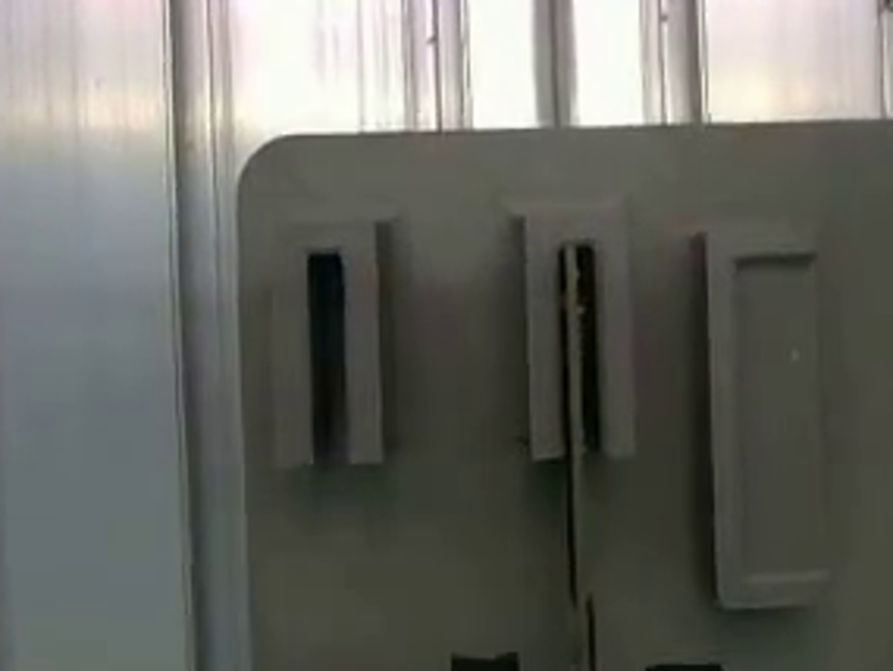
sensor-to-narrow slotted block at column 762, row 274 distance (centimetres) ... 19.3
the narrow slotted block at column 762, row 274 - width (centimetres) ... 1.7
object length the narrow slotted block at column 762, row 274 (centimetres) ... 5.8
